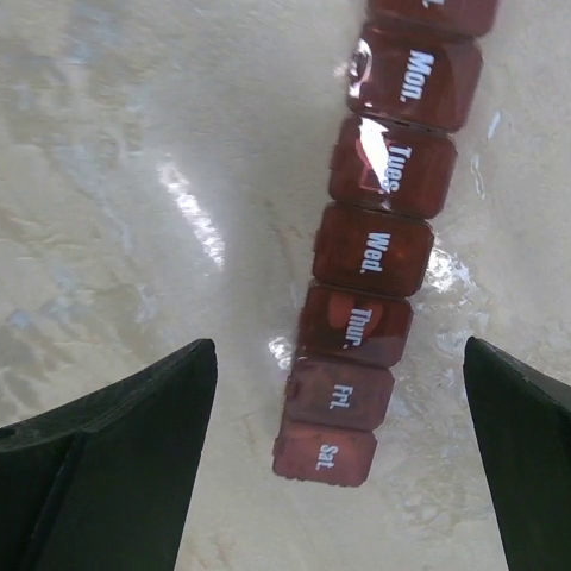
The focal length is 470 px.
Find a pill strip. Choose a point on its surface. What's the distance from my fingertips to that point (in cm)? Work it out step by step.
Where the fingertips would meet: at (339, 349), depth ≈ 14.9 cm
Pill strip: at (418, 60), depth ≈ 14.2 cm
Ahead = object depth - fingertip depth = 14.2 - 14.9 = -0.7 cm
Right of the fingertips ≈ 2.4 cm
Down from the fingertips ≈ -8.9 cm
Distance = √(ahead² + right² + down²) = √((-0.7)² + 2.4² + (-8.9)²) = 9.2 cm
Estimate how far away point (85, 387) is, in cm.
19.8
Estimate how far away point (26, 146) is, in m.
0.166
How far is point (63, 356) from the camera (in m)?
0.193
